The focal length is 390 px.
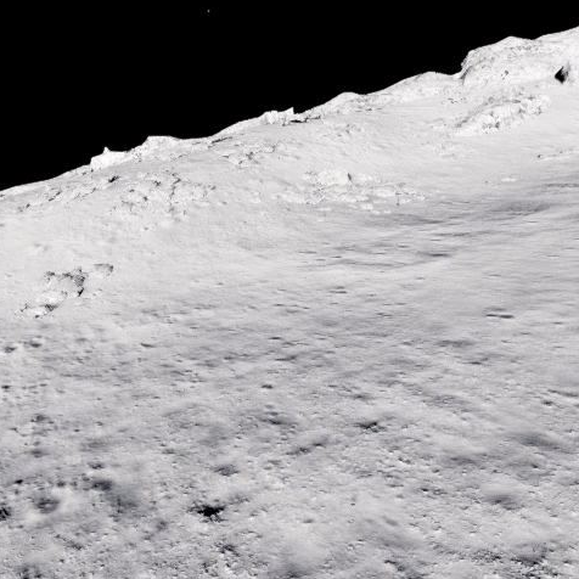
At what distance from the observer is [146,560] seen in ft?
22.5

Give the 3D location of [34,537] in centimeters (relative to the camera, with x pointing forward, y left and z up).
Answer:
(776, 543, -528)

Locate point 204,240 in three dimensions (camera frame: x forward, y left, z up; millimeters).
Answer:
(25848, 5527, 3089)

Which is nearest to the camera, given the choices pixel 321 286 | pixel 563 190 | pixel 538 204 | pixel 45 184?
pixel 321 286

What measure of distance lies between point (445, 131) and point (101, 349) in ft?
135

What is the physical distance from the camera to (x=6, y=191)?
44.2 metres

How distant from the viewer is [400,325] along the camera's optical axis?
1376 cm

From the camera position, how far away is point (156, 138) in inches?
1943

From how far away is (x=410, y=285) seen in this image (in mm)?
16886

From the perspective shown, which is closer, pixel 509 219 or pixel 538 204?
pixel 509 219

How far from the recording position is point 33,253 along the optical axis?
1059 inches

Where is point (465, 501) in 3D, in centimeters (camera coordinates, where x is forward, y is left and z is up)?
(709, -337, -408)

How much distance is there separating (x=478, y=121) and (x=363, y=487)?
44.3 m

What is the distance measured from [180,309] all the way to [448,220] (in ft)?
55.9

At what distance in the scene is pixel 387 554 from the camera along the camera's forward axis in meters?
6.33

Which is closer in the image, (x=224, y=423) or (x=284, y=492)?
(x=284, y=492)

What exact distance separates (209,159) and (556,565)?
38.6 metres

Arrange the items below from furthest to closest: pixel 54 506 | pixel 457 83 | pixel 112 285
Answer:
pixel 457 83
pixel 112 285
pixel 54 506

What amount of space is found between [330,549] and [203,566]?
2.32 m

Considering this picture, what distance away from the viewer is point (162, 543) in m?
7.16

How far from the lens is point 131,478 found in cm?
892

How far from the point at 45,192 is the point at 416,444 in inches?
1590

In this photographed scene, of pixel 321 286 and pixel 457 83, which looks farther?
pixel 457 83
